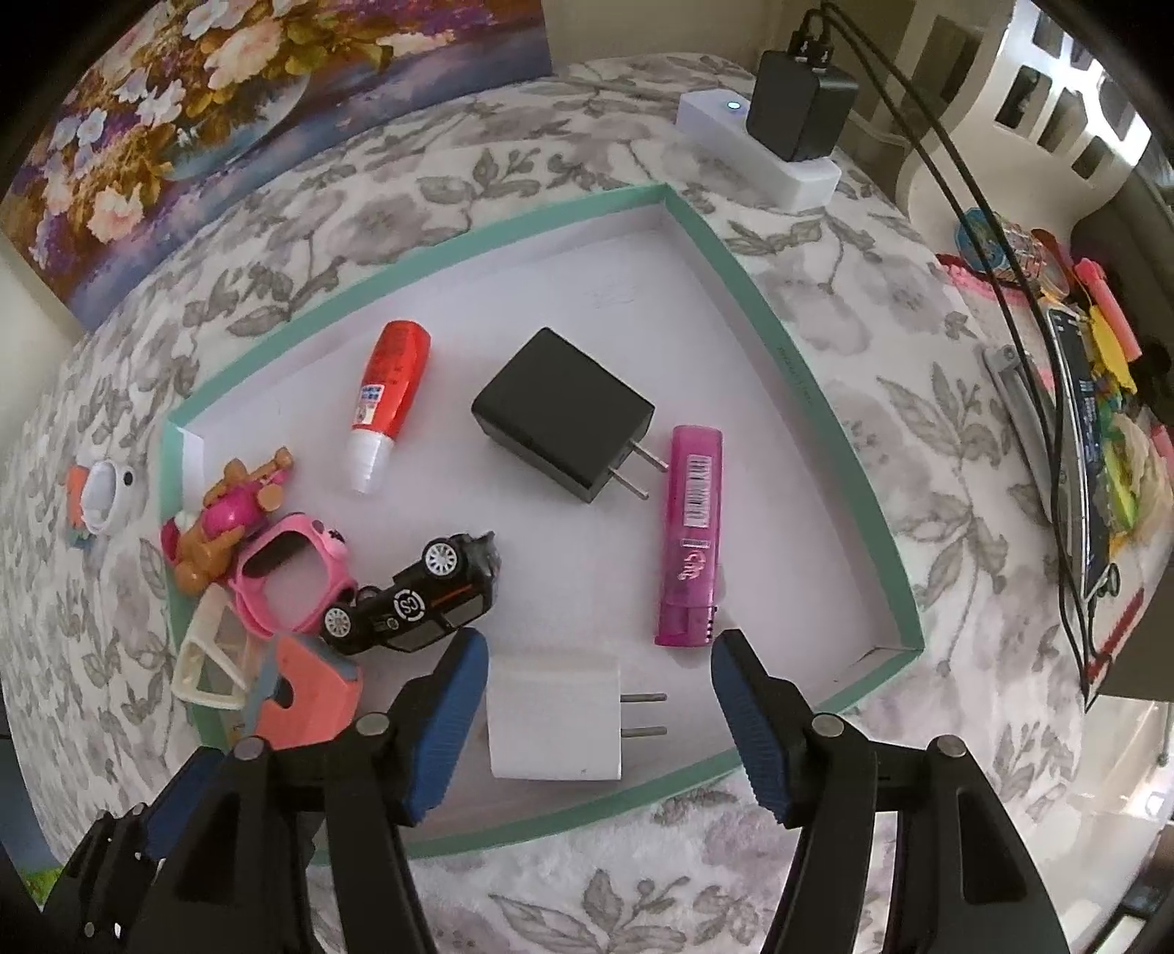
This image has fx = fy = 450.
Question: Compared with the black toy car at <434, 597>, does the black adapter at <552, 405> have more room between it and the photo's top edge?
Answer: no

Question: Numbering them 1 and 2 from the right in this photo, which gets number 1, the black adapter at <552, 405> or the pink watch at <287, 538>?
Answer: the black adapter

Question: To stop the magenta lighter at <695, 465> from being pushed sideways into the pink watch at <287, 538>, which side of the magenta lighter at <695, 465> should a stopper go on, left or right, as the camera sees it?
Answer: left

